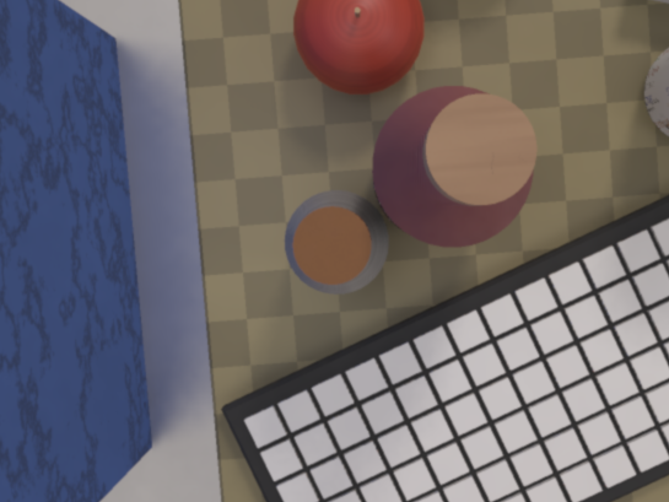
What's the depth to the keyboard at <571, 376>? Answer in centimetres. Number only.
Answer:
46.2
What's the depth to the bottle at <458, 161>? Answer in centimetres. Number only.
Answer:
24.7
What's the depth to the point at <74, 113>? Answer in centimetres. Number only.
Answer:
103.0
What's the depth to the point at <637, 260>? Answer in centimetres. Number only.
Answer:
45.8
